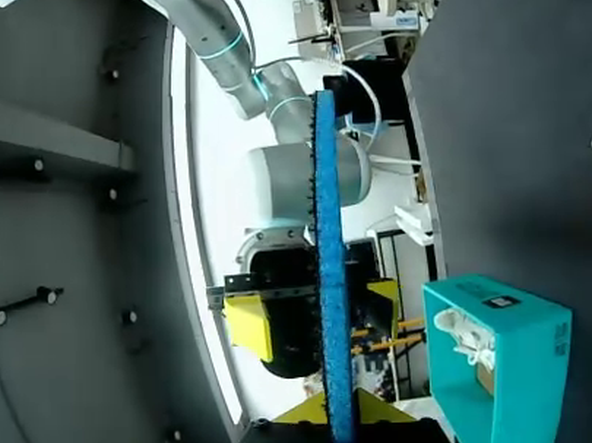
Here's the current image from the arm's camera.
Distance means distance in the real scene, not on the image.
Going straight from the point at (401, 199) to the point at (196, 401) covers 315.9 centimetres.
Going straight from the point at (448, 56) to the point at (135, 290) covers 336.4 centimetres.
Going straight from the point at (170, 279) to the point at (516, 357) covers 317.5 centimetres.
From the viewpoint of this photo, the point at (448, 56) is 58.1 centimetres away.
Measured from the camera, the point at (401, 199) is 306.6 centimetres away.
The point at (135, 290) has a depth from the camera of 298.5 centimetres.
